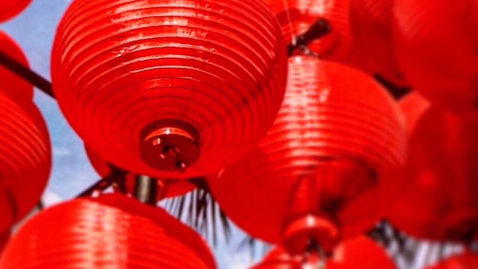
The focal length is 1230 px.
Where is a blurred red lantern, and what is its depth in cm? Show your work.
Location: (169, 67)
Endpoints: (51, 59), (285, 76)
Size in the image = sqrt((285 - 51)^2 + (76 - 59)^2) = 235 px
Physical size ≈ 35.0 cm
Depth = focal length * physical size / size in the image = 1230 * 35.0 / 235 = 183.2 cm
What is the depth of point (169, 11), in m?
1.805
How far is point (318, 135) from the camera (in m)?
2.107
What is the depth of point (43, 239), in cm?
198.1
